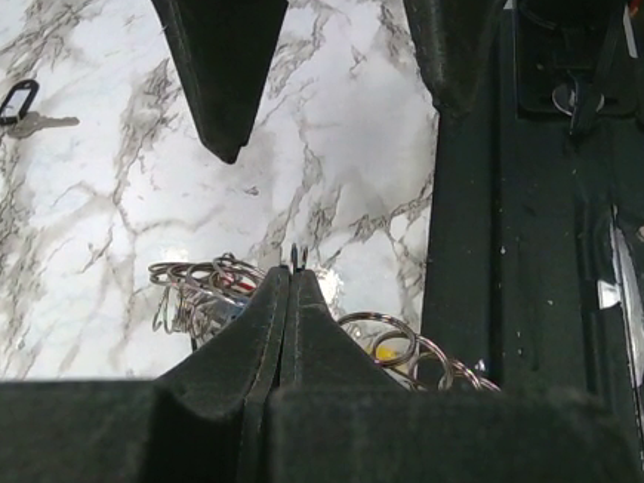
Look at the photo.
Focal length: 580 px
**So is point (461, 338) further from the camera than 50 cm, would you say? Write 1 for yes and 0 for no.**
0

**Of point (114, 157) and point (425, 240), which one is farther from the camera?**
point (114, 157)

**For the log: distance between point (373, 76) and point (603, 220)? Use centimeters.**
17.6

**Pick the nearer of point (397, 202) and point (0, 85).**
point (397, 202)

